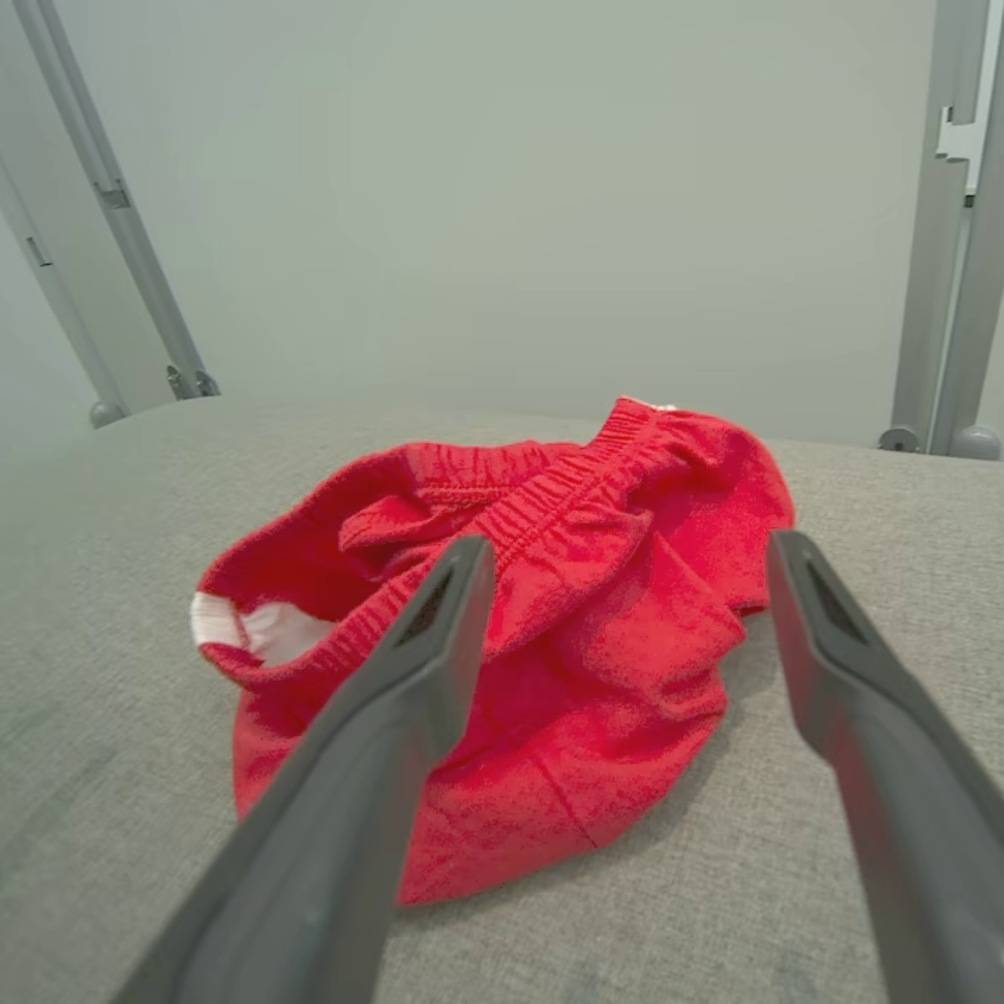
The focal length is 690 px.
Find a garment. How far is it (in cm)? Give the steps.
Pixel: (626, 520)
Edge pixels: (463, 447), (563, 858)
Apparent size = √((563 − 463)² + (858 − 447)²) = 423 px
True size ≈ 12.7 cm
Distance from the camera = focal length × true size ÷ apparent size = 690 × 12.7 ÷ 423 = 20.7 cm
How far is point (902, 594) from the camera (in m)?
0.259
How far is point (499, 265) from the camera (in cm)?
72.2
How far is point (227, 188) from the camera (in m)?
0.813
